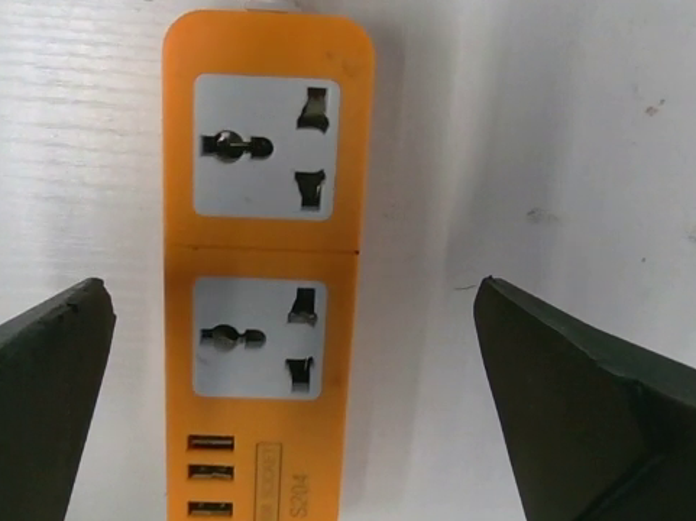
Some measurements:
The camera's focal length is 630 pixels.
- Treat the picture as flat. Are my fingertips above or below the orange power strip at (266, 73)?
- below
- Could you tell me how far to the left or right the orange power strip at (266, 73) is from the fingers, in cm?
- 0.6 centimetres to the left
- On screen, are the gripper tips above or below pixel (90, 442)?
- above
